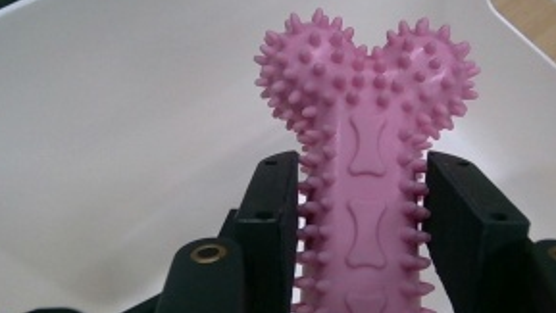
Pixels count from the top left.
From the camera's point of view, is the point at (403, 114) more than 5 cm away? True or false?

true

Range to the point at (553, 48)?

29.5 cm

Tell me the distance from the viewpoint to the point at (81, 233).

22.6 cm

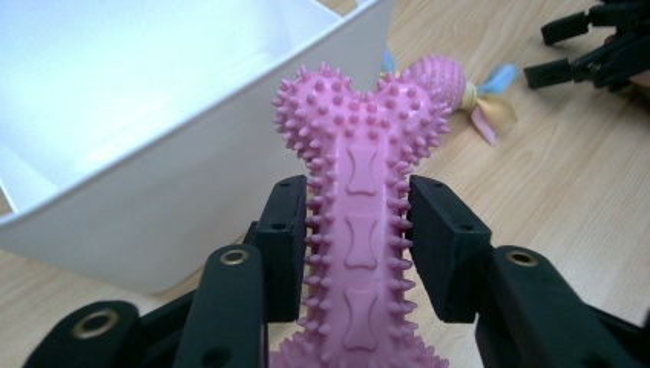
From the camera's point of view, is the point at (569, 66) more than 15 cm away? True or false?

true

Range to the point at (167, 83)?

31.4 cm

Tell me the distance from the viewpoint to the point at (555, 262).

25.8 cm

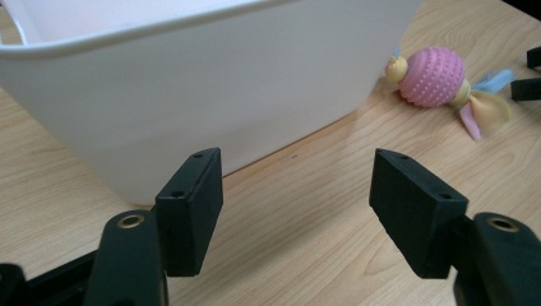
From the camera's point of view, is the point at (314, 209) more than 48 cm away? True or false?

false

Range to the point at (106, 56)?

9.5 cm

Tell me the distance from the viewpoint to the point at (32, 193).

20.8 cm

